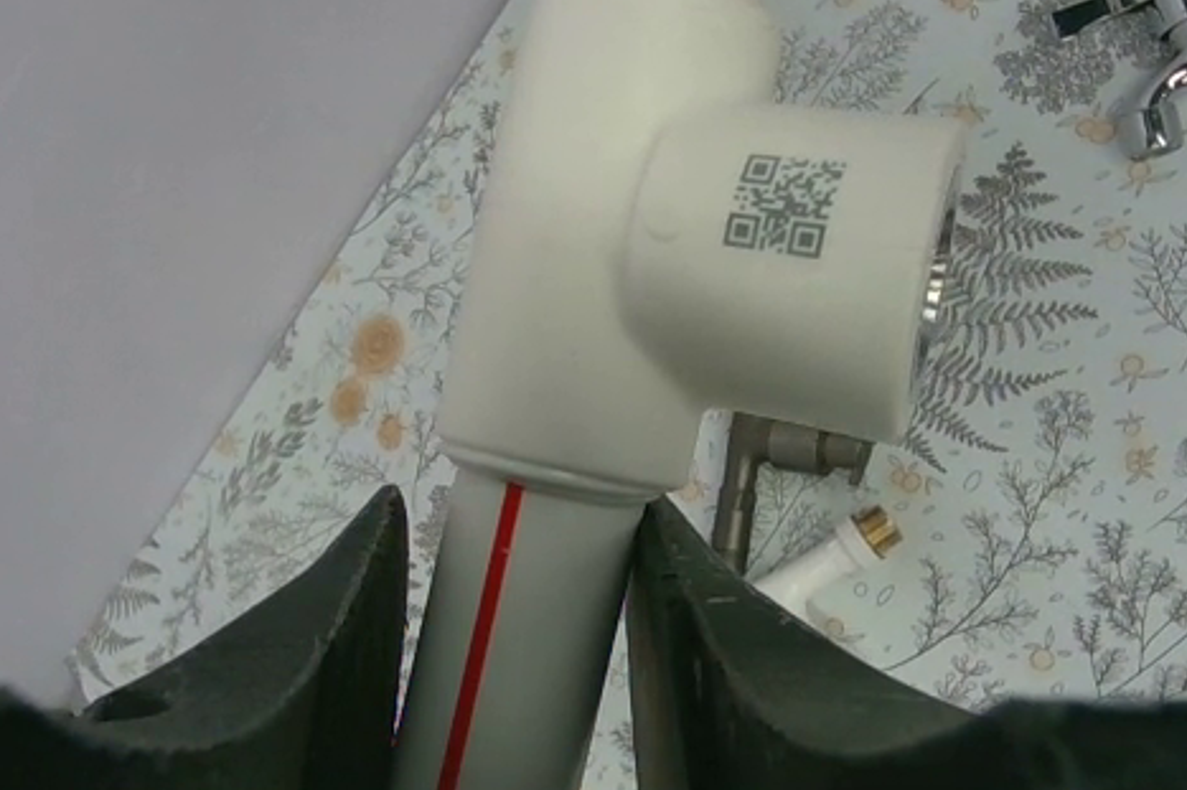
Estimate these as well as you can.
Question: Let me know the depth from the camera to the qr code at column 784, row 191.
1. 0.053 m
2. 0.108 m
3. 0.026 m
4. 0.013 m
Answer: 2

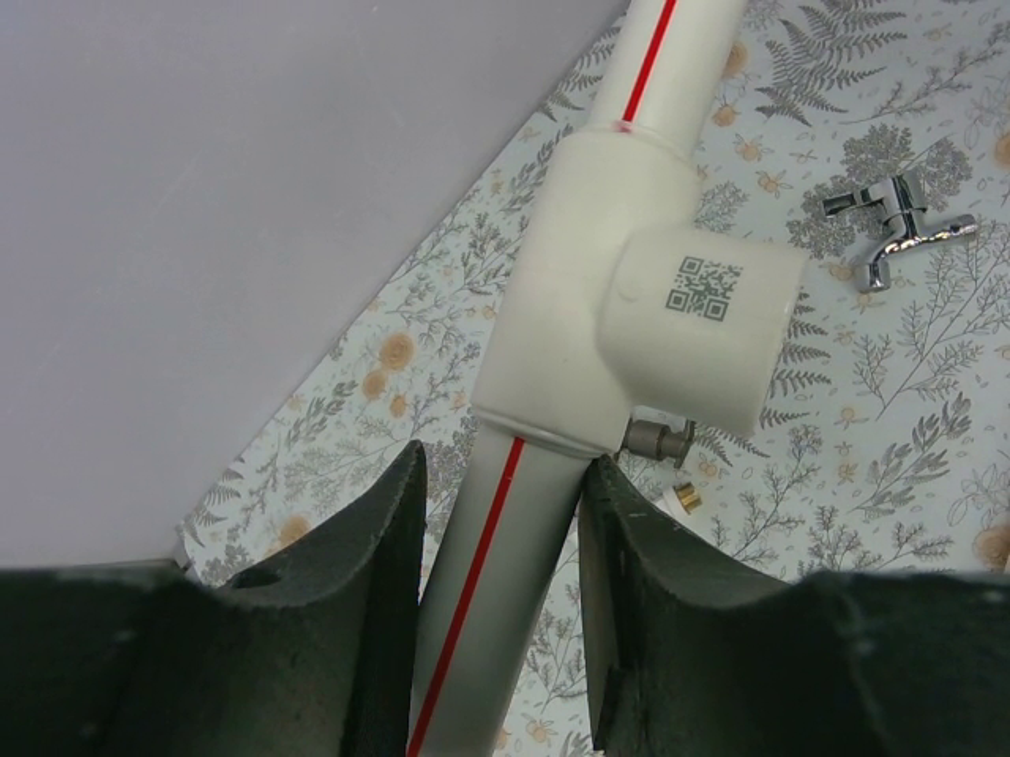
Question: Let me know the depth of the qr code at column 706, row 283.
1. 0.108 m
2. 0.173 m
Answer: 1

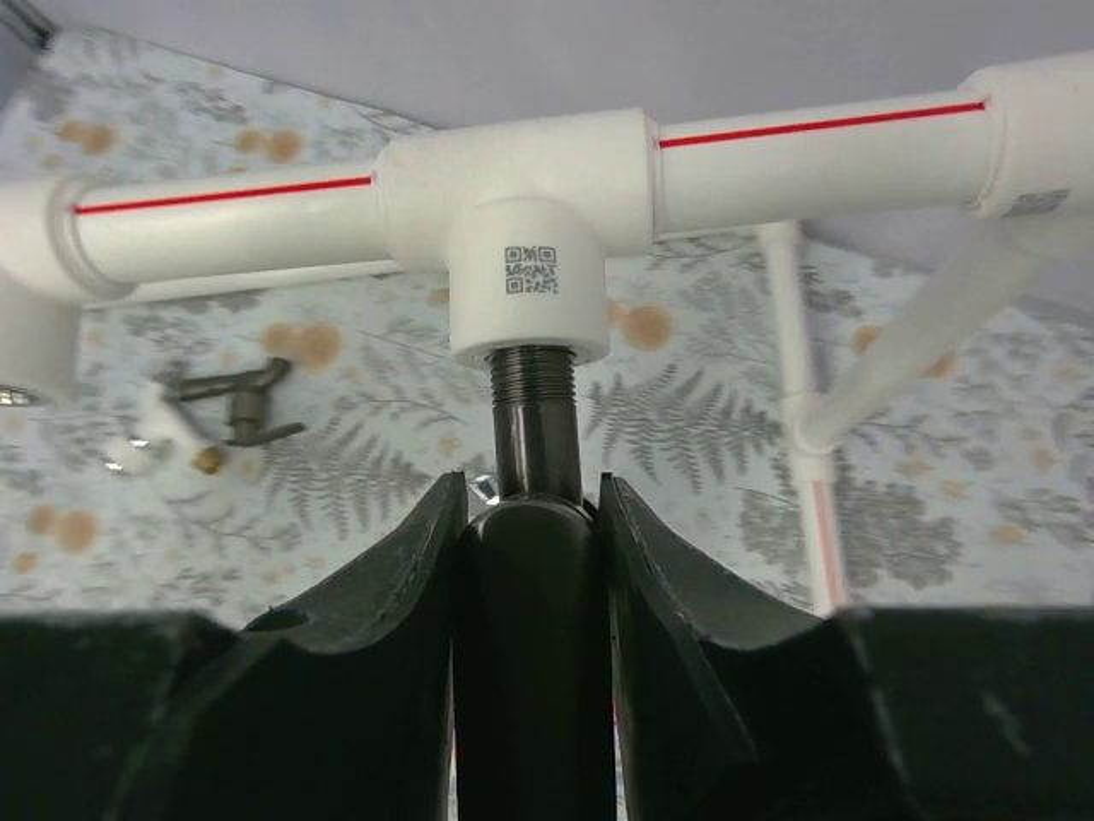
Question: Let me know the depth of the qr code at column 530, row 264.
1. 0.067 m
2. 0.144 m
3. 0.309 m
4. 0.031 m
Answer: 2

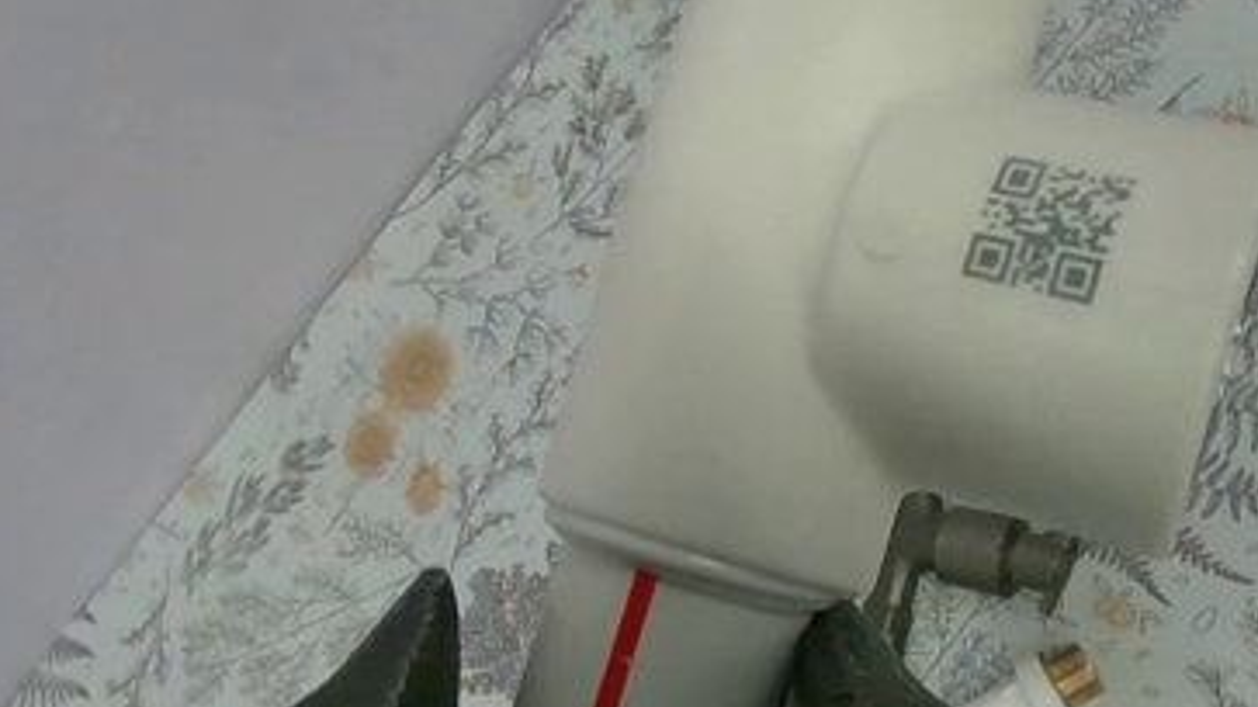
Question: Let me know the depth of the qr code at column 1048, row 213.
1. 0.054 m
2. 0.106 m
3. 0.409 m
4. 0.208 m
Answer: 2

